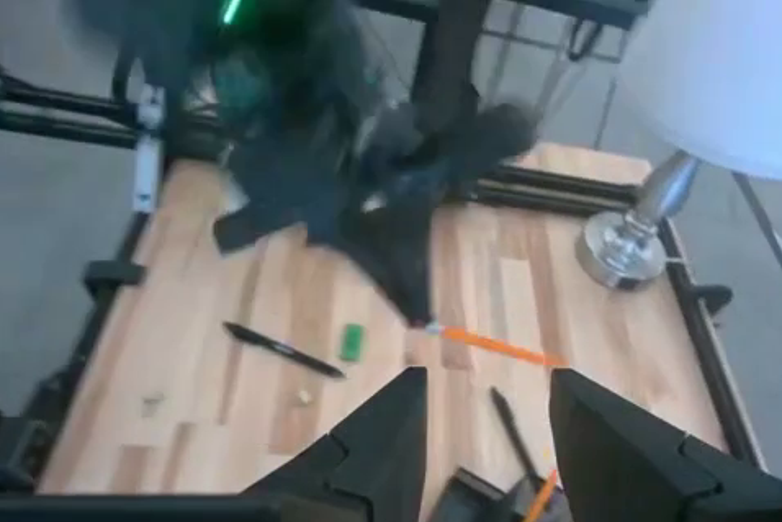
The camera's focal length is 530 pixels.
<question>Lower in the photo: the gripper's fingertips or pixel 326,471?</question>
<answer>pixel 326,471</answer>
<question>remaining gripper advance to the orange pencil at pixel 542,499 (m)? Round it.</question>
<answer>0.28 metres</answer>
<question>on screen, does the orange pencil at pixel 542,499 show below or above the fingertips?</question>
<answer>below</answer>
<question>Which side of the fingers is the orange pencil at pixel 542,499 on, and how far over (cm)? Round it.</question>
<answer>8 centimetres to the right</answer>
